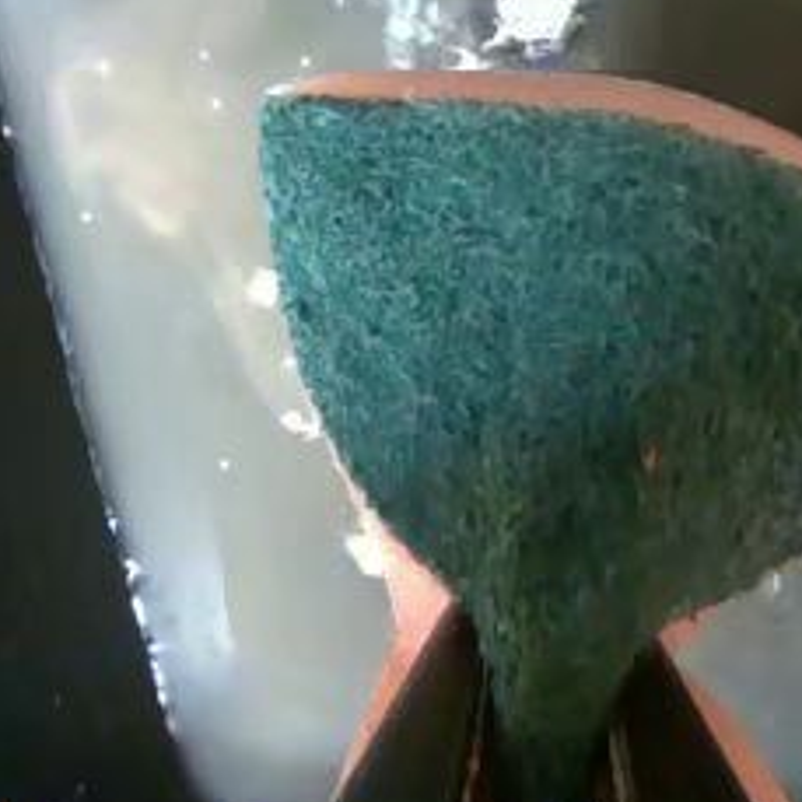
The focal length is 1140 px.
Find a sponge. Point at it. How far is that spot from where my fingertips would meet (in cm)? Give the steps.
Where the fingertips would meet: at (537, 665), depth ~ 9.5 cm
Sponge: at (646, 327), depth ~ 7.7 cm
Ahead = object depth - fingertip depth = 7.7 - 9.5 = -1.8 cm
Right of the fingertips ~ 0.7 cm
Down from the fingertips ~ -2.9 cm
Distance = sqrt(ahead**2 + right**2 + down**2) = sqrt((-1.8)**2 + 0.7**2 + (-2.9)**2) = 3.5 cm
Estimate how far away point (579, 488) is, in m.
0.079
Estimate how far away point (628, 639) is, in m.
0.079
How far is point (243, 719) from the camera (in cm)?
21.4
